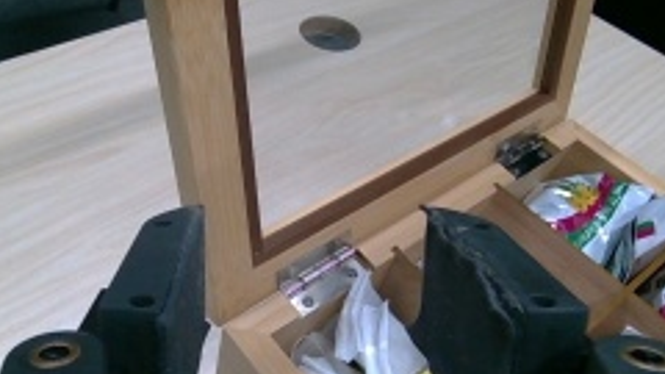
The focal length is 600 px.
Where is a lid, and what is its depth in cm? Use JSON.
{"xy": [353, 70], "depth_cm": 21.5}
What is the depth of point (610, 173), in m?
0.30
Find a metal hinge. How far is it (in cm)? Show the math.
Pixel: (317, 278)
Endpoints: (309, 255), (334, 297)
Apparent size = sqrt((334 - 309)^2 + (297 - 255)^2) = 49 px
Real size ≈ 1.9 cm
Depth = focal length * real size / apparent size = 600 * 1.9 / 49 = 23.3 cm
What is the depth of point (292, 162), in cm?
21.6
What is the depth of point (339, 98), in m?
0.22
